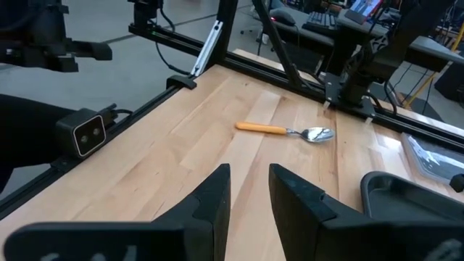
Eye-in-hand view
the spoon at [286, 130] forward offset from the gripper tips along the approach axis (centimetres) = 32.3
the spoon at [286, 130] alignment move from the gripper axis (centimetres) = right: 9.6, down: 9.9
